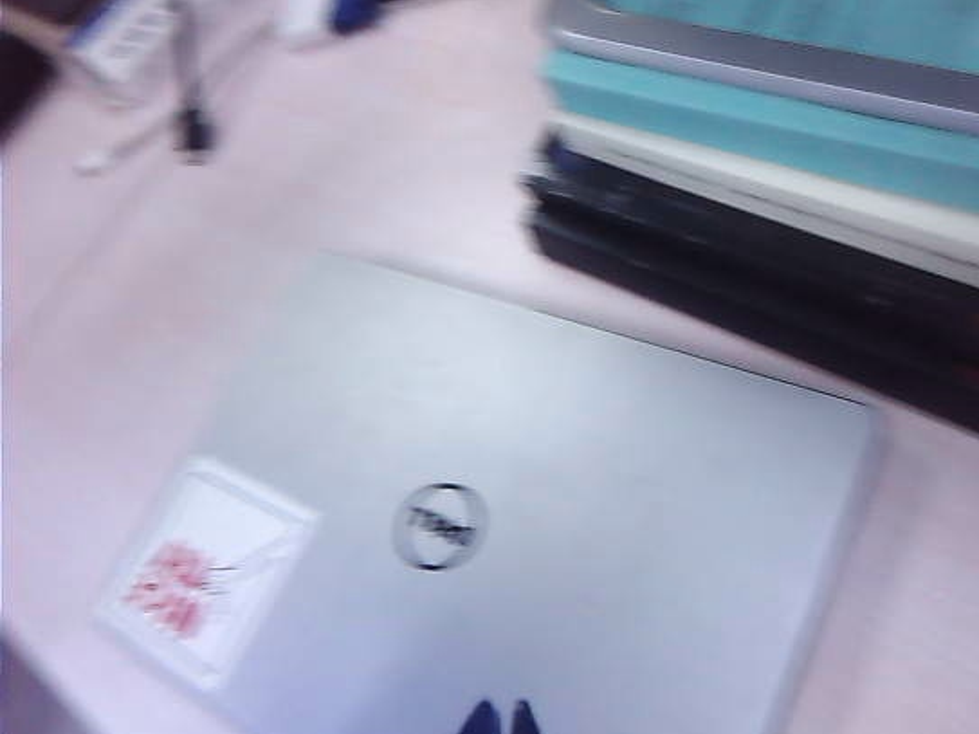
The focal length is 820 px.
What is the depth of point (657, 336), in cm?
39.0
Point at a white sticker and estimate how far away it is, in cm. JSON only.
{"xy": [193, 594], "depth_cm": 39.8}
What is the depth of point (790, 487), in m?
0.324
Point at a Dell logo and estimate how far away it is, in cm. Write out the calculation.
Position in the image: (439, 527)
Edge pixels: (439, 484), (439, 570)
Span in pixels = 570 - 484 = 86 px
True span ~ 4.0 cm
Distance = focal length * true span / span in pixels = 820 * 4.0 / 86 = 38.1 cm
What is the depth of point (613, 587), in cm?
33.1
